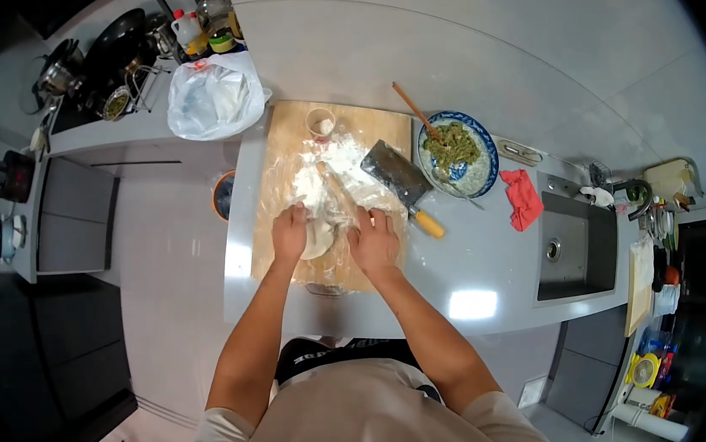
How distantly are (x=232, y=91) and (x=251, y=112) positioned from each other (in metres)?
0.10

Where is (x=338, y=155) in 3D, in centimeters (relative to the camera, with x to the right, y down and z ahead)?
(-3.6, -15.7, 61.8)

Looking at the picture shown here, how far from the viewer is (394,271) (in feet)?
1.63

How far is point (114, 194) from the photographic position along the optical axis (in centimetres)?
121.0

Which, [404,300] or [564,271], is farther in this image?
[564,271]

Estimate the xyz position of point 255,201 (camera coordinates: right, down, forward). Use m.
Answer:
(-0.242, -0.049, 0.619)

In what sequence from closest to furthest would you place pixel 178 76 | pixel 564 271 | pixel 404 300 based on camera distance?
pixel 404 300, pixel 178 76, pixel 564 271

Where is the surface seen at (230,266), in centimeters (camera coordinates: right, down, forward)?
(-30.4, 11.3, 58.8)

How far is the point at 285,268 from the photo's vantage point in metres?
0.46

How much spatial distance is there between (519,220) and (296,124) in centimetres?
68.1

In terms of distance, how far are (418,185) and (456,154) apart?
0.474 ft

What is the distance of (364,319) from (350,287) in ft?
0.37

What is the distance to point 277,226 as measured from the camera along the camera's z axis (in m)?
0.51

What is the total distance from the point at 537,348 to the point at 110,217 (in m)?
3.44

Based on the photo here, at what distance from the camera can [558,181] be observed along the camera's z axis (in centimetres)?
70.9

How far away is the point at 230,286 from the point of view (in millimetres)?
575

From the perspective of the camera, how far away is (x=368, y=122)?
0.64 meters

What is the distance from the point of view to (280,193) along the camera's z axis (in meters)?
0.59

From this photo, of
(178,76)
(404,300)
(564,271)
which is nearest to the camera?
(404,300)

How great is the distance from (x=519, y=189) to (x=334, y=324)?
653 millimetres

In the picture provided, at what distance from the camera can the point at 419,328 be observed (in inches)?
16.39

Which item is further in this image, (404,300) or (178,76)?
(178,76)
